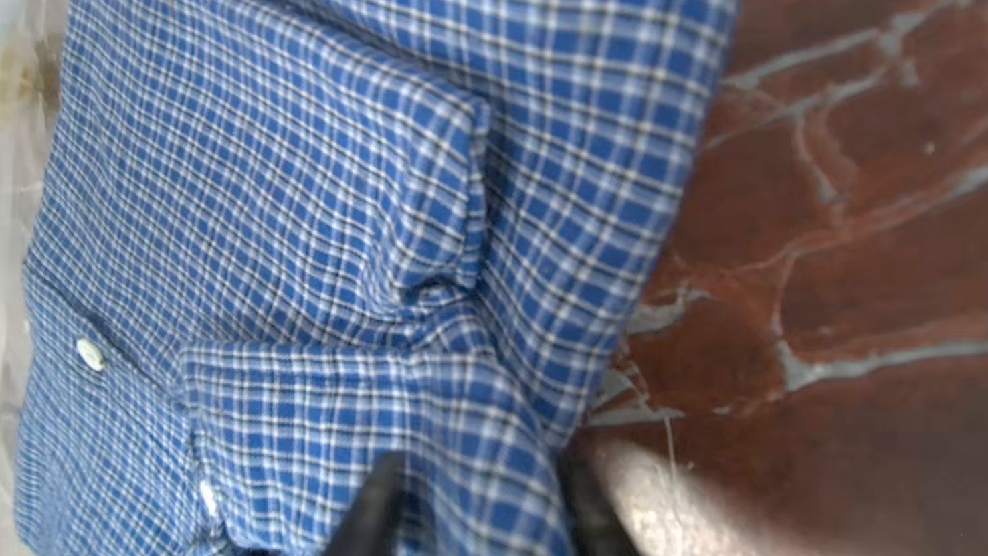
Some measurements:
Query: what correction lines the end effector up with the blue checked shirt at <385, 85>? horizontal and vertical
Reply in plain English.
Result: Pointing the fingers straight at the blue checked shirt at <385, 85> calls for a shift of 1.8 centimeters left and 7.0 centimeters up.
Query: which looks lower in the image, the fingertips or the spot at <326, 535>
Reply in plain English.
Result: The spot at <326, 535> is lower in the image.
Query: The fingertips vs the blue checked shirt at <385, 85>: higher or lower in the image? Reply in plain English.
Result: The fingertips are lower in the image.
